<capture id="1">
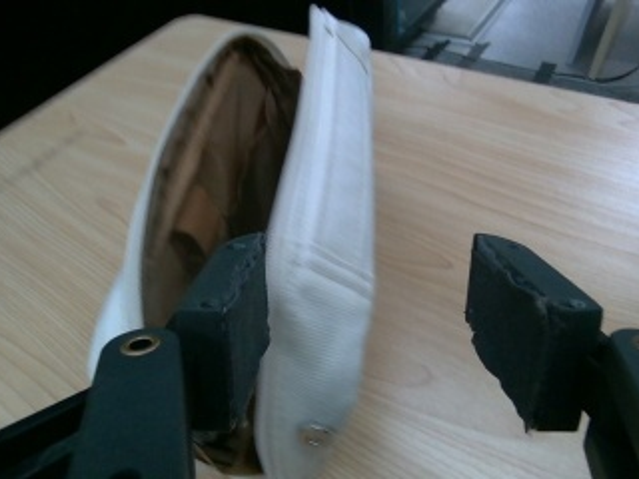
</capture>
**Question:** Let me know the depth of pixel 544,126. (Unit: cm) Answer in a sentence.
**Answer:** It's about 29.3 cm away.

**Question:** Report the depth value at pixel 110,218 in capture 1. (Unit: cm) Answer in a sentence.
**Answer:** Pixel 110,218 in capture 1 sits about 30.1 cm away.

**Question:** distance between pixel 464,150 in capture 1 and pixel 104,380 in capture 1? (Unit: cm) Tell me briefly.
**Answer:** 27.4 cm or so.

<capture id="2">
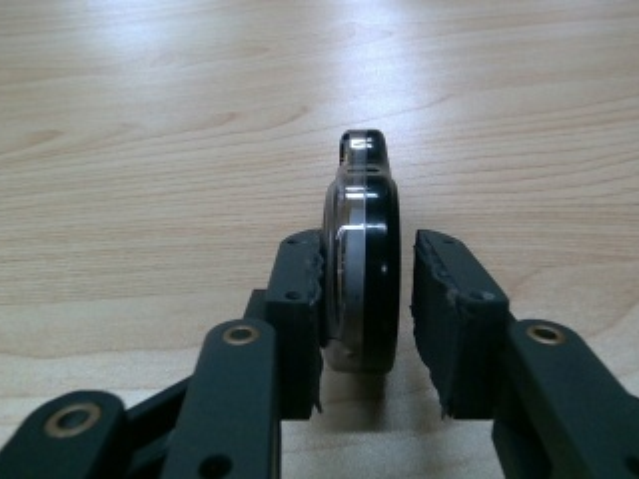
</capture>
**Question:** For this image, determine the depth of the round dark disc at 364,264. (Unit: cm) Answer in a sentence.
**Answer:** It's about 7.9 cm away.

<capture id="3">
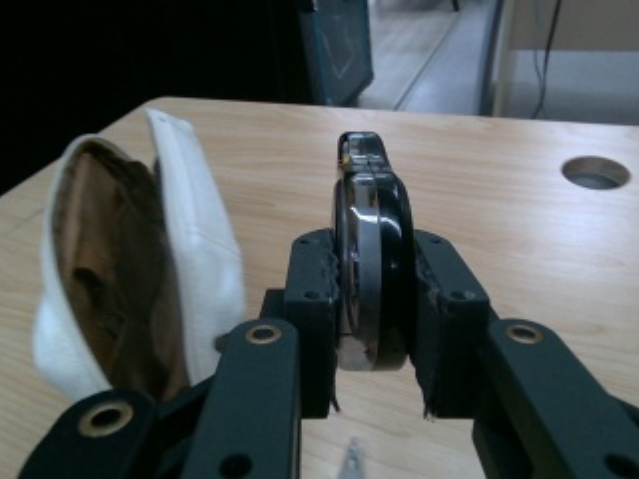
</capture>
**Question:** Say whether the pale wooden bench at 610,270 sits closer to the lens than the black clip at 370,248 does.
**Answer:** no

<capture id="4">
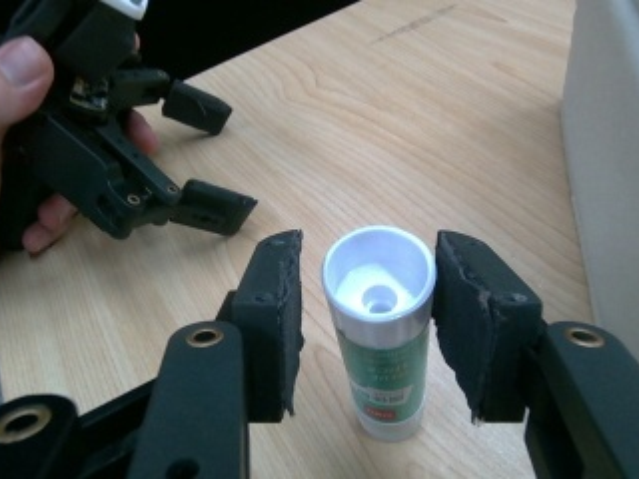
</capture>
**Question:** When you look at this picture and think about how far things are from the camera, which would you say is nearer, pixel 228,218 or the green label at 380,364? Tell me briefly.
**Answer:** The green label at 380,364.

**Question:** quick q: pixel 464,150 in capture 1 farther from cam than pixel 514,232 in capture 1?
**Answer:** yes

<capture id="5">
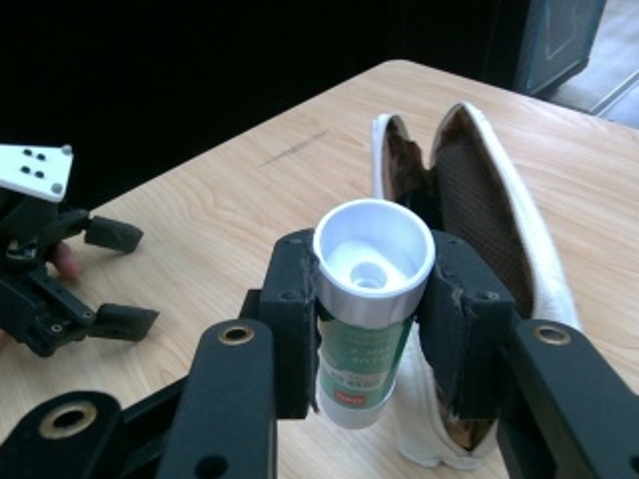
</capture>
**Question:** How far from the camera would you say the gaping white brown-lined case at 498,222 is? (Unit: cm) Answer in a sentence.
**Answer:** Its depth is about 22.2 cm.

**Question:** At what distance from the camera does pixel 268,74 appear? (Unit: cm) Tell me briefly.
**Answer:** 115.2 cm, roughly.

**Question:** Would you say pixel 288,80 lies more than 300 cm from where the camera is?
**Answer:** no

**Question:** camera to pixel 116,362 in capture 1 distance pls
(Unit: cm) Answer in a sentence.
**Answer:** Its depth is about 6.5 cm.

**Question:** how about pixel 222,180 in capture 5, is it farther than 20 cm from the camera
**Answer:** yes

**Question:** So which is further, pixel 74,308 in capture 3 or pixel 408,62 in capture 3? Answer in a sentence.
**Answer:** That would be pixel 408,62 in capture 3.

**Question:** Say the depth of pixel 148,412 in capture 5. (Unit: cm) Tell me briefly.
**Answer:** 6.4 cm.

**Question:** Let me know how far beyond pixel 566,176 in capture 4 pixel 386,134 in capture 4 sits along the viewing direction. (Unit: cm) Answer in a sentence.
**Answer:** My estimate is 4.4 cm.

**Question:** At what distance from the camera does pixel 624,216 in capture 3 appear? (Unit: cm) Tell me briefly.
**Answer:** Estimated at 30.1 cm.

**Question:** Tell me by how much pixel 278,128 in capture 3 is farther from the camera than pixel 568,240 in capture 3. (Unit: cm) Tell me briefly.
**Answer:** 19.2 cm.

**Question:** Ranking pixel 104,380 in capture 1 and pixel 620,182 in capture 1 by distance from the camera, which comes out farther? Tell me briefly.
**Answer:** Pixel 620,182 in capture 1, I'd say.

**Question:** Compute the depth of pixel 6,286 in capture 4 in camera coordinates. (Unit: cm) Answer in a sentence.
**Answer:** That's 24.3 cm.

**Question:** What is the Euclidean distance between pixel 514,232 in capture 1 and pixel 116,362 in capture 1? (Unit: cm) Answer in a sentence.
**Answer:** They're about 22.8 cm apart.

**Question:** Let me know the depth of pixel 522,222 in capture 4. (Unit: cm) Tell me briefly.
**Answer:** Somewhere near 21.4 cm.

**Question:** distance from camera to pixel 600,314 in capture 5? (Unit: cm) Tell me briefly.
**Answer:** Somewhere near 27.7 cm.

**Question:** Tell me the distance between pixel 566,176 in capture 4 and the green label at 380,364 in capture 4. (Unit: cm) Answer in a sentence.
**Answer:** The distance is about 19.0 cm.

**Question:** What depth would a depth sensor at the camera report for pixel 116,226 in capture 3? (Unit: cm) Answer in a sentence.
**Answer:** It's about 28.5 cm away.

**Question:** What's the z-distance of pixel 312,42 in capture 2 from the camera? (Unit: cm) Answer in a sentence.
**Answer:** I'd say 23.4 cm.

